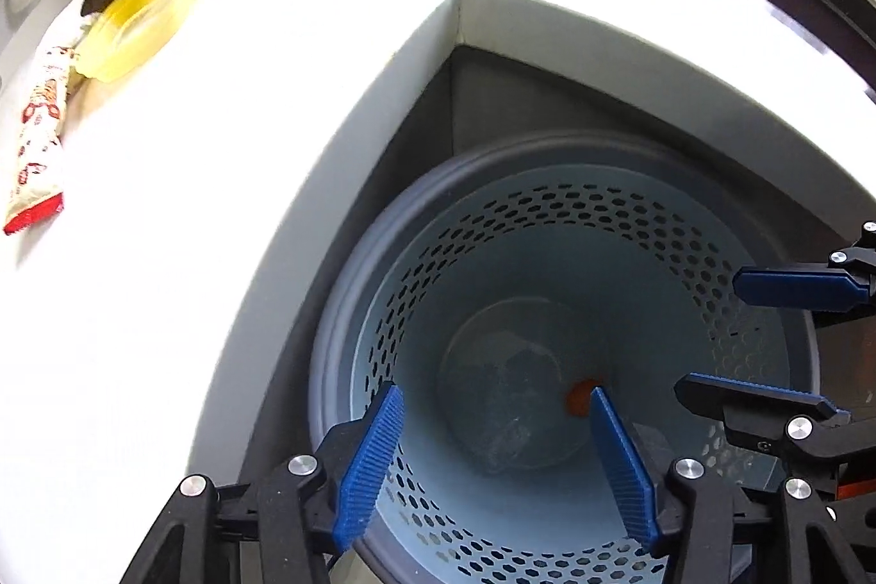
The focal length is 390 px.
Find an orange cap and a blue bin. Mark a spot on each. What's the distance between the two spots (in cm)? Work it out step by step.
Orange cap: at (578, 397), depth: about 37.5 cm
Blue bin: at (625, 220), depth: about 24.6 cm
Offset across the image: about 15.2 cm
Depth offset = 37.5 - 24.6 = 12.9 cm
Distance = sqrt(offset across the image^2 + depth offset^2) = sqrt(15.2^2 + 12.9^2) = 19.9 cm
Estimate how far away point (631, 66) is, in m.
0.132
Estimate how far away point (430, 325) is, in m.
0.295
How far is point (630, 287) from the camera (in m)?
0.319
